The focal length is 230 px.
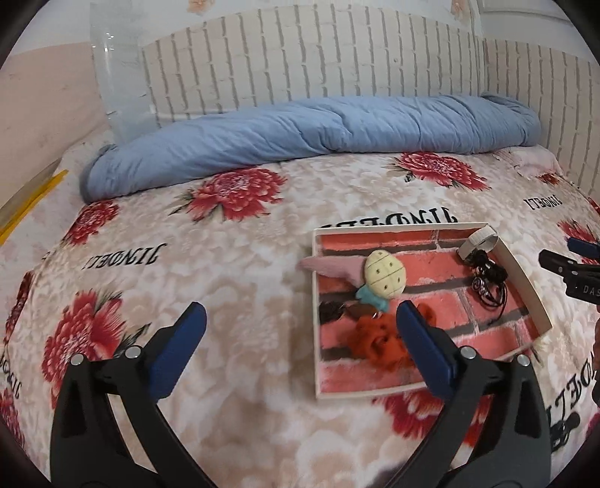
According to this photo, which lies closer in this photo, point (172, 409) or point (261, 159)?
point (172, 409)

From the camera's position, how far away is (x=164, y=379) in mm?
62

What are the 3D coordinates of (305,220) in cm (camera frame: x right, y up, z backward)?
(1.0, 3.3, -42.4)

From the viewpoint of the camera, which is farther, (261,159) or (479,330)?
(261,159)

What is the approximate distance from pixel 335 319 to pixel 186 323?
0.203 m

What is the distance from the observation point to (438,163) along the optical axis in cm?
58.9

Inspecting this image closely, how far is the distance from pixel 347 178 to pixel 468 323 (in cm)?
41.8

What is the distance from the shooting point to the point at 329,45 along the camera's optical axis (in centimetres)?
75.4

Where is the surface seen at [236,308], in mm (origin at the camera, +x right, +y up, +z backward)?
(-83, -90, -285)

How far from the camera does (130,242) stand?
0.434 metres

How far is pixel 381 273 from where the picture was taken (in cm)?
25.5

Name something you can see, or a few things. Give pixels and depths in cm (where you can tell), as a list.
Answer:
- rolled blue quilt (308, 139): 62.7 cm
- floral blanket (233, 270): 33.9 cm
- brick-pattern headboard (300, 60): 79.7 cm
- cream round plush clip (386, 280): 25.4 cm
- red scrunchie (375, 340): 18.7 cm
- yellow strip (34, 199)

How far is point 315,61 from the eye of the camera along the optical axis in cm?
80.4

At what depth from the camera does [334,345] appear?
0.235 meters

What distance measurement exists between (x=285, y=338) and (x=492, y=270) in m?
0.306

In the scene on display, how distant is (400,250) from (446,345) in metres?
0.290

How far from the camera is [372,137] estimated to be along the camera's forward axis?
2.054 ft
